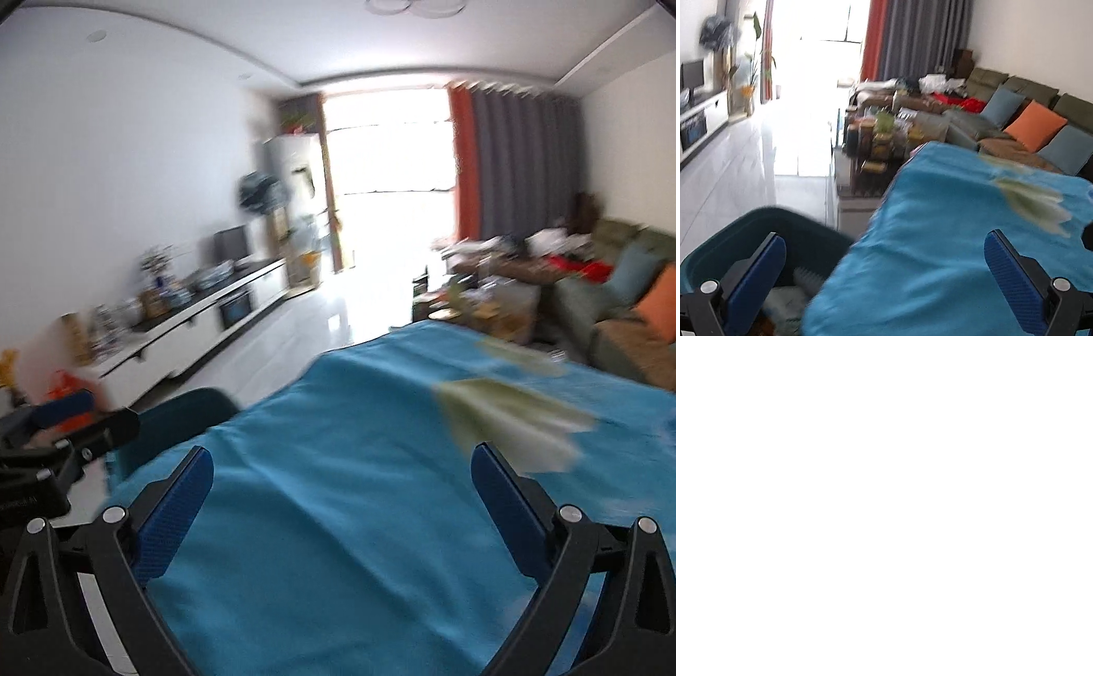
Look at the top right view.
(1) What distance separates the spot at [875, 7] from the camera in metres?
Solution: 2.45 m
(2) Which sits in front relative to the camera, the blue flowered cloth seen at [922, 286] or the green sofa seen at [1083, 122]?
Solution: the blue flowered cloth
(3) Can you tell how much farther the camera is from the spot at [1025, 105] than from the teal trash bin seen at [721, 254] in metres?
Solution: 1.39 m
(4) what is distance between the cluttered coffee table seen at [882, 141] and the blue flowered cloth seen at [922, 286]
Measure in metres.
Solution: 0.81 m
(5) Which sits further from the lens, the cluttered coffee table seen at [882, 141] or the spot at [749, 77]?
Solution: the spot at [749, 77]
